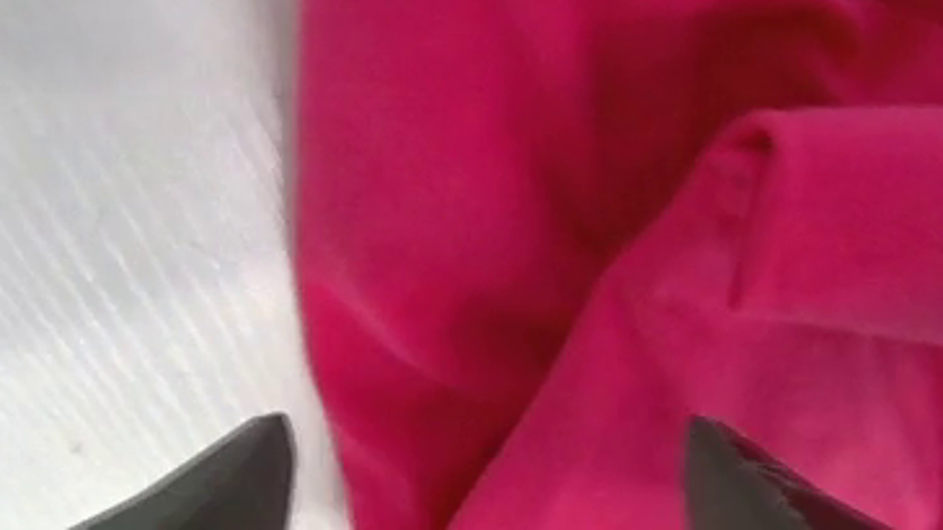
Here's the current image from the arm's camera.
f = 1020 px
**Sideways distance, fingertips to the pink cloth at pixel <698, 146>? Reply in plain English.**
Measured left/right from the fingertips, the pink cloth at pixel <698, 146> sits 4.0 cm to the right.

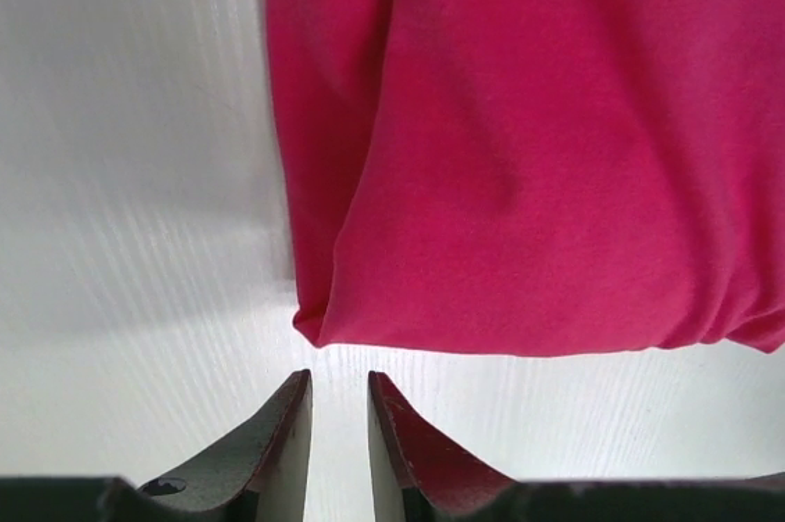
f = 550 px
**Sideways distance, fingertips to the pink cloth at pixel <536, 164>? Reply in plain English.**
Measured left/right from the fingertips, the pink cloth at pixel <536, 164> sits 4.5 cm to the right.

